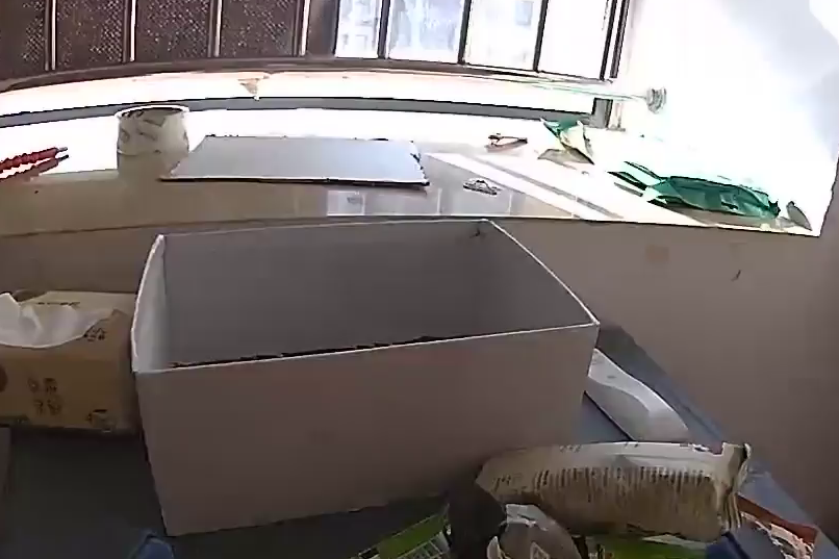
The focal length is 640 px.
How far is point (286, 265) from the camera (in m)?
0.516
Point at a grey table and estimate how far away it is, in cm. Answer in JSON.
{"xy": [70, 524], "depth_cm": 35.1}
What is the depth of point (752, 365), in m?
0.809
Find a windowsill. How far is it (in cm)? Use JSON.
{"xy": [288, 211], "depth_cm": 54.3}
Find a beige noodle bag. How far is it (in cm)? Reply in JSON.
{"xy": [611, 487], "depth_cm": 34.5}
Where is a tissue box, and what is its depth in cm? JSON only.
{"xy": [49, 367], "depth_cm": 39.0}
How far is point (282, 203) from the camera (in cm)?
56.5
